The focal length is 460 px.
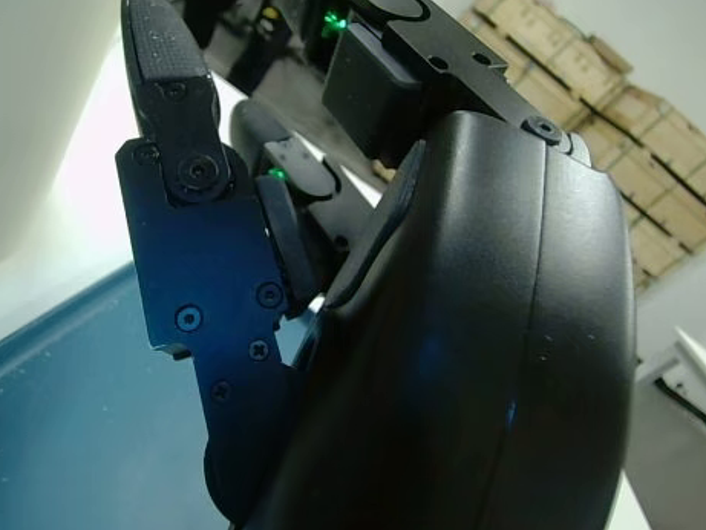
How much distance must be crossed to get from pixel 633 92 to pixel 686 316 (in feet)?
5.292

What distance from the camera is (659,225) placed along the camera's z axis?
3197 mm

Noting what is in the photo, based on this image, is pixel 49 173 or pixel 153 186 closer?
pixel 153 186

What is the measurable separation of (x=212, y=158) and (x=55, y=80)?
128 millimetres

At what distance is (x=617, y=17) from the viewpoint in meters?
3.108

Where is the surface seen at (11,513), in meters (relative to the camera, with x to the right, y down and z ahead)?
(-0.124, 0.091, 0.163)

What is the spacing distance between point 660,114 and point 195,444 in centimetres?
345.5

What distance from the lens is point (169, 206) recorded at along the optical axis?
0.235 feet

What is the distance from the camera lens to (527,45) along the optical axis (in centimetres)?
308.3

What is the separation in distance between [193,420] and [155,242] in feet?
0.624

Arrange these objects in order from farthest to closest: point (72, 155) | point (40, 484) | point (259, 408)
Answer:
point (72, 155), point (40, 484), point (259, 408)

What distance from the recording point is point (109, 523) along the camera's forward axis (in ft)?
0.600

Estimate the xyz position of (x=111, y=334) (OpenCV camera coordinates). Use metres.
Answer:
(-0.125, 0.036, 0.230)

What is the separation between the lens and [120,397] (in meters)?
0.216

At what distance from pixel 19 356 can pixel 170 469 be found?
0.278 feet

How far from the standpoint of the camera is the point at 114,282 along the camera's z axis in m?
0.246

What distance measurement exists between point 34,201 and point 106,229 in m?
0.082

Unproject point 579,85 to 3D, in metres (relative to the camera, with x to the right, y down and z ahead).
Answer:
(1.484, -1.186, 3.079)

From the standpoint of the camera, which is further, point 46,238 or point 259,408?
point 46,238

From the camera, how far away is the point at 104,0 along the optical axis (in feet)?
0.469

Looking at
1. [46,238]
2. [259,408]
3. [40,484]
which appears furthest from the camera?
[46,238]

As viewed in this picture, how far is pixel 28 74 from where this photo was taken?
0.146m

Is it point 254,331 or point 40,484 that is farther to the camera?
point 40,484
